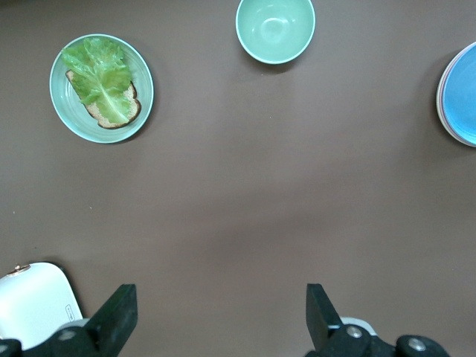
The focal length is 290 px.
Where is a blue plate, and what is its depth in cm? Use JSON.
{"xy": [458, 92], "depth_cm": 53.1}
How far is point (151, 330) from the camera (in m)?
0.649
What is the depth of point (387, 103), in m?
0.551
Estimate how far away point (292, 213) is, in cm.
59.1
